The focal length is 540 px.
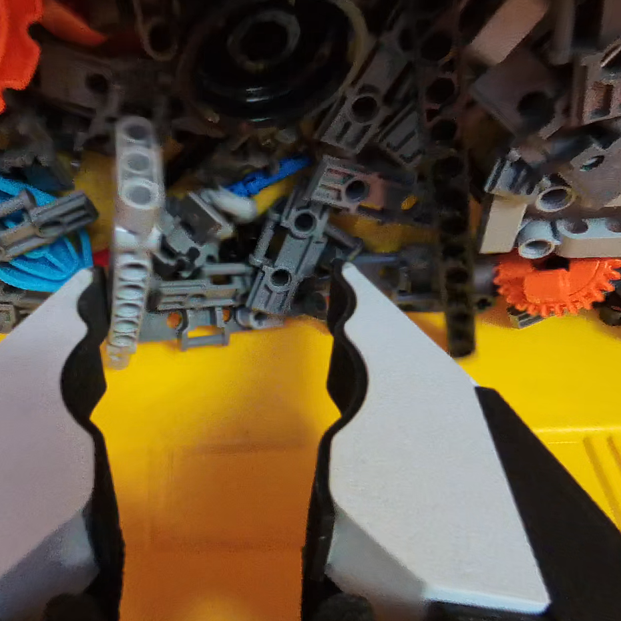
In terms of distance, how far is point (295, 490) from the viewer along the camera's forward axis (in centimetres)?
14.5

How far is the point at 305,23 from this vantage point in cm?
8.8

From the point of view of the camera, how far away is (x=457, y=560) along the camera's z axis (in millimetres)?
69

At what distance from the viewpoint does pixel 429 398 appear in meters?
0.09

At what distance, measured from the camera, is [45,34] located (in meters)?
0.09

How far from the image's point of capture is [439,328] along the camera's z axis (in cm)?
17.1

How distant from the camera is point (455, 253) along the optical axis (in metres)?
0.14

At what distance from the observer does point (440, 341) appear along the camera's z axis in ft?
0.56

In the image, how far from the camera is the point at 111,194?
0.13m
